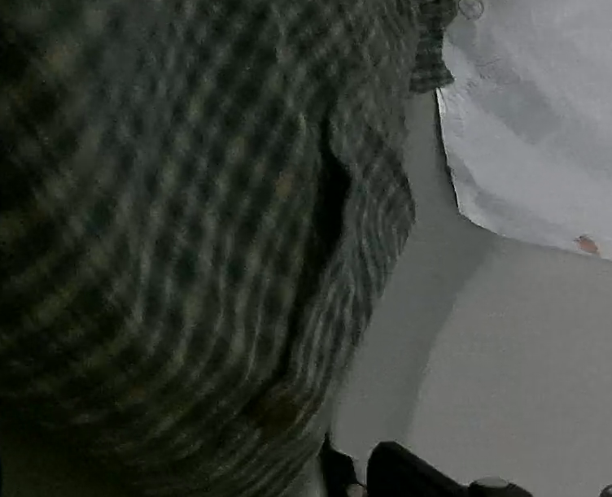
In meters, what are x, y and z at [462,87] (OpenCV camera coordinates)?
(0.186, -0.186, 0.679)

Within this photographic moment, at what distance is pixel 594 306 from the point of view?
0.844m

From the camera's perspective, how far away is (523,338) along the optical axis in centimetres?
85.1

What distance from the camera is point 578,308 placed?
0.849 m

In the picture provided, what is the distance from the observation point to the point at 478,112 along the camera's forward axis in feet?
2.304

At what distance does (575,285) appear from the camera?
0.861 meters

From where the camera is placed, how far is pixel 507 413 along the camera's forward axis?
2.687 feet

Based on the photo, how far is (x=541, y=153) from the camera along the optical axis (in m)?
0.715

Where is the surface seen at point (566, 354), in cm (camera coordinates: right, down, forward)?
(38.5, 14.5, 82.9)

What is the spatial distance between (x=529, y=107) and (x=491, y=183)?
148mm

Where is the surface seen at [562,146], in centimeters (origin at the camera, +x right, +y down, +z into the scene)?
(31.7, -12.5, 69.5)

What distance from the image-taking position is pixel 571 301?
2.805ft

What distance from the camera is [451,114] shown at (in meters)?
0.720

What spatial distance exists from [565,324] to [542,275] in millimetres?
81
